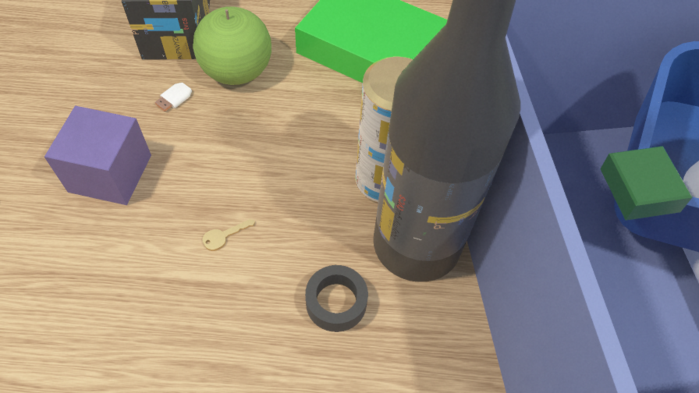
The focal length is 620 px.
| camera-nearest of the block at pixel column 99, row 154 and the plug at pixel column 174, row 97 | The block |
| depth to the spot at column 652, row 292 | 20 inches |
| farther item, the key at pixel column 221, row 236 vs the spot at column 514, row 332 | The key at pixel column 221, row 236 |
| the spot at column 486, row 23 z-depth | 12 inches |
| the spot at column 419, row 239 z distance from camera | 18 inches |
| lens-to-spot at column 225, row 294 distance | 20 inches |
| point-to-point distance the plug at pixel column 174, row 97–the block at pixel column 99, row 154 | 5 inches |
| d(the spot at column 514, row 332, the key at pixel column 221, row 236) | 10 inches |
